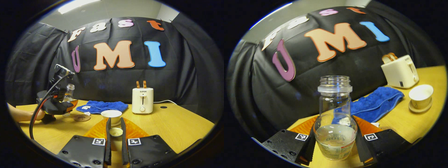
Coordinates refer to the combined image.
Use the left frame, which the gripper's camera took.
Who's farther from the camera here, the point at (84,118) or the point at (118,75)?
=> point at (118,75)
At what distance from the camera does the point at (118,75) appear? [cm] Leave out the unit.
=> 65.6
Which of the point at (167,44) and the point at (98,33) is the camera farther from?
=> point at (98,33)
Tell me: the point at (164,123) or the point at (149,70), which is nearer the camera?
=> point at (164,123)
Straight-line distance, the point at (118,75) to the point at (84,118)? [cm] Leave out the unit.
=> 48.0
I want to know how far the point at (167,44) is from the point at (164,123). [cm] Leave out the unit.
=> 78.4
